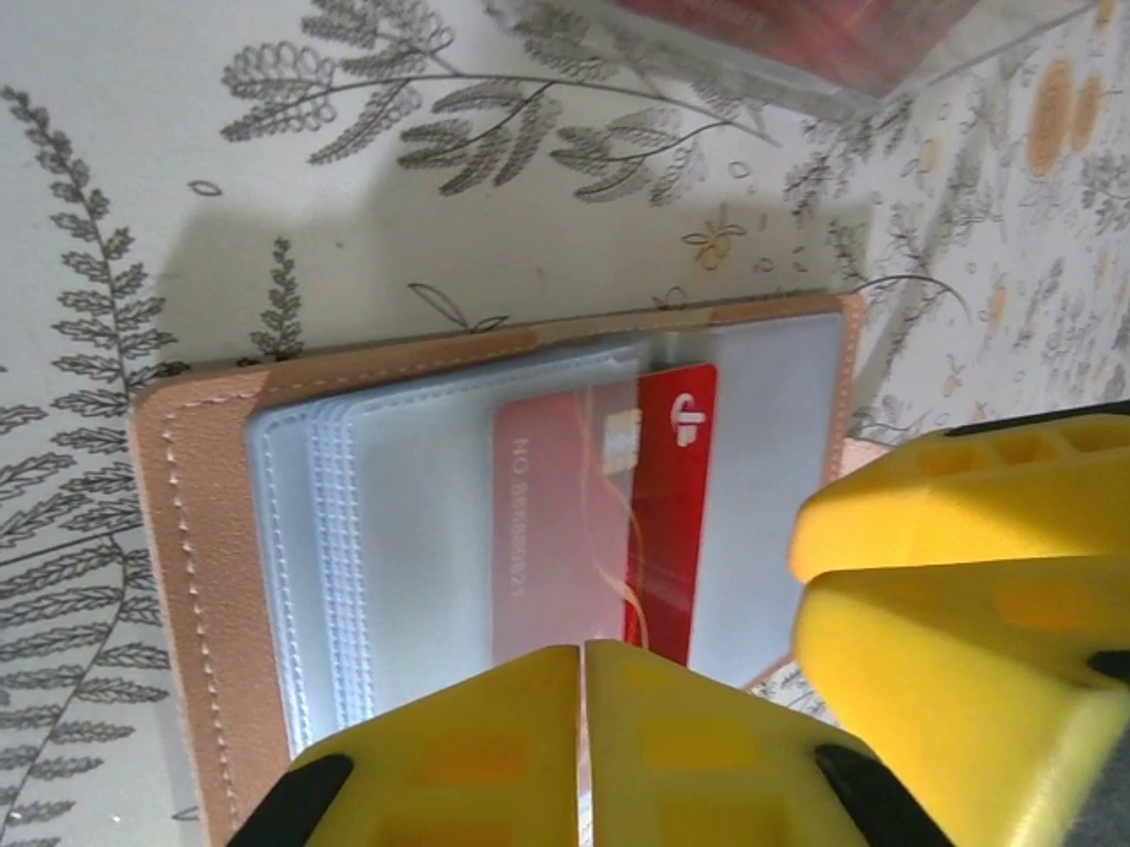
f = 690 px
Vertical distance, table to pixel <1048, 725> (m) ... 0.081
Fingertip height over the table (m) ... 0.034
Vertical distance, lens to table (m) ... 0.092
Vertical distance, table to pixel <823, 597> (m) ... 0.052
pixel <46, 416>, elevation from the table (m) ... 0.000
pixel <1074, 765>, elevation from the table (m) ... 0.084
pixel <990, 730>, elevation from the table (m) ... 0.076
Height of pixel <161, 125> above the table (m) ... 0.000
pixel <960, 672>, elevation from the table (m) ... 0.072
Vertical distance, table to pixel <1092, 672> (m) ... 0.083
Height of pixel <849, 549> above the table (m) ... 0.043
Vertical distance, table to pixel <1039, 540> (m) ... 0.067
